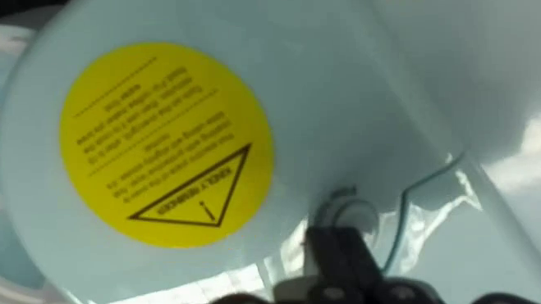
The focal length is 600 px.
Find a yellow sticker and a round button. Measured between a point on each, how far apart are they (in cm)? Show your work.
Yellow sticker: pixel (166, 143), depth ≈ 17.5 cm
Round button: pixel (357, 213), depth ≈ 17.2 cm
Offset across the image ≈ 5.8 cm
Depth offset = 17.5 - 17.2 = 0.3 cm
Total distance = √(offset across the image² + depth offset²) = √(5.8² + 0.3²) = 5.8 cm
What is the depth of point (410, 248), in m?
0.17
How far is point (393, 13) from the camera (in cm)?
15.3
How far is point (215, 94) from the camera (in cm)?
16.6
